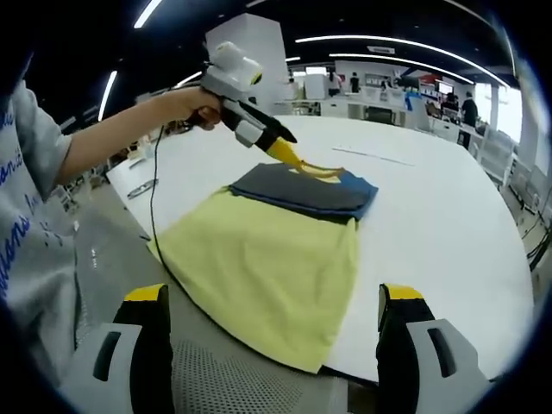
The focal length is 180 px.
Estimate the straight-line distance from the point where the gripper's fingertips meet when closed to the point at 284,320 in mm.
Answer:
95

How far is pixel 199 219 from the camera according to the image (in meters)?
0.365

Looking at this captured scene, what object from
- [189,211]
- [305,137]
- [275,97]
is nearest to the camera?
[189,211]

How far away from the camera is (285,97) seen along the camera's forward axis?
7.813 feet

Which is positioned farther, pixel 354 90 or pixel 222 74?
pixel 354 90

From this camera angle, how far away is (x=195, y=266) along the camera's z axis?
0.869 feet

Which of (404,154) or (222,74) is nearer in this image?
(222,74)

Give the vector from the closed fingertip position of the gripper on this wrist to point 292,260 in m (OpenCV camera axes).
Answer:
(0.017, 0.021, 0.128)

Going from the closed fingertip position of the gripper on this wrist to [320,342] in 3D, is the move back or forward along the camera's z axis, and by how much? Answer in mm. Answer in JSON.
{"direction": "forward", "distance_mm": 25}

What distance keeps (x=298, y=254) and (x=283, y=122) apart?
37.69 inches

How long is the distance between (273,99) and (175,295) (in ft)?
10.438

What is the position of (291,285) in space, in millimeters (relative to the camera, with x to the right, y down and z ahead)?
(24, 102, 223)

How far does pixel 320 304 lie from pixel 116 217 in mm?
633

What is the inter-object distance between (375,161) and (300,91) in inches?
96.24

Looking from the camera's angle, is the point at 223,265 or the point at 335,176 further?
the point at 335,176

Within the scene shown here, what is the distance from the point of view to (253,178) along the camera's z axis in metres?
0.460

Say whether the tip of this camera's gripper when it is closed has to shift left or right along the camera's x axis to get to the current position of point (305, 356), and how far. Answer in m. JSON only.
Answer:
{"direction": "right", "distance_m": 0.023}

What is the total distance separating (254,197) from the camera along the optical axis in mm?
396

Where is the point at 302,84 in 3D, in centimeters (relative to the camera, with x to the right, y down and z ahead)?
(44.0, -186.6, 228.9)

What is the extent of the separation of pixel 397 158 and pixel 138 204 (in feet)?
2.818

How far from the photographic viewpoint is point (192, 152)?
2.668 feet

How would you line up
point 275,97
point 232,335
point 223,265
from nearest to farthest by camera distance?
point 232,335
point 223,265
point 275,97

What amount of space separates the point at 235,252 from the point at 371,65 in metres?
7.313

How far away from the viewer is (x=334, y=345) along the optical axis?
0.149 m

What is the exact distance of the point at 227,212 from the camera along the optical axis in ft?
1.215

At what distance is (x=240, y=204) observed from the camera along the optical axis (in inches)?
15.19

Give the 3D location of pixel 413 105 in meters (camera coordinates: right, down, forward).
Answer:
(1.505, -1.090, 1.290)
